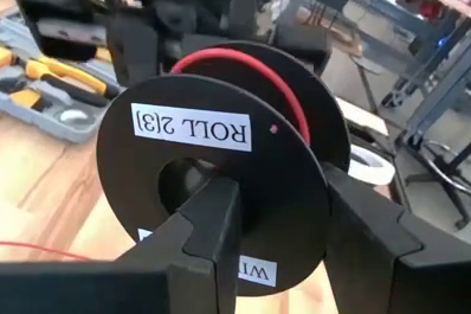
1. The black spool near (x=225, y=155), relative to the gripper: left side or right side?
To line up with the black spool near (x=225, y=155), the gripper must shift left.
